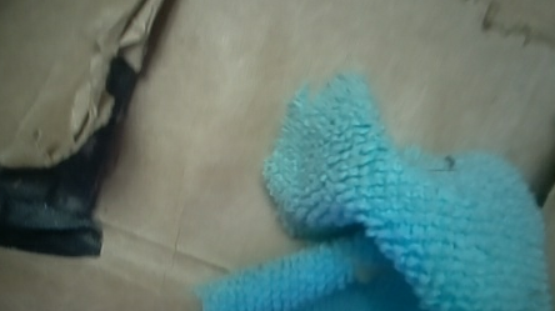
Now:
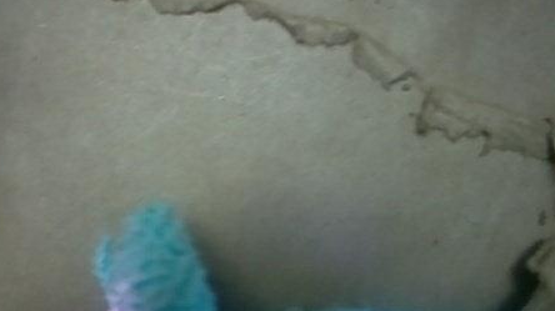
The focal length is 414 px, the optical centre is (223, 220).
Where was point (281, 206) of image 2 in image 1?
[395, 69]
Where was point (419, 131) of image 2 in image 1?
[484, 27]
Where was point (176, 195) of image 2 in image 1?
[328, 59]
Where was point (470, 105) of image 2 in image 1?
[516, 13]
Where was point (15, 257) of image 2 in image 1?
[215, 97]
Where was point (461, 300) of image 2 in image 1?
[509, 138]
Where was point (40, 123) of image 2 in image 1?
[242, 9]
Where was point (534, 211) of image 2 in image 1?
out of view
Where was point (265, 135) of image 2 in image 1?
[388, 24]
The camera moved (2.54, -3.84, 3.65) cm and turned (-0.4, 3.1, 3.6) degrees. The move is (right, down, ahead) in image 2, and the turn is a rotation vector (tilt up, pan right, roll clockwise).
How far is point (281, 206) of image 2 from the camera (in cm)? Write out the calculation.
Match in image 1: (395, 69)
Lens distortion: small
Corrected for the turn = (395, 69) rotated by (0.4, -3.1, -3.6) degrees = (360, 59)
Parallax in y = 59 - 206 = -147 px
Pixels from centre = 59 - 220 = -161 px
Depth = (focal length * move down - pixels from centre * move ahead) / parallax = (414 * (-3.84) - (-161) * 3.65) / (-147) = (-1589.76 - (-587.65)) / (-147) = -1002.11 / (-147) = 6.8 cm
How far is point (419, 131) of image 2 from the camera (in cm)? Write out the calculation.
Match in image 1: (484, 27)
Lens distortion: too large to triangulate
Depth ~ 6.2 cm
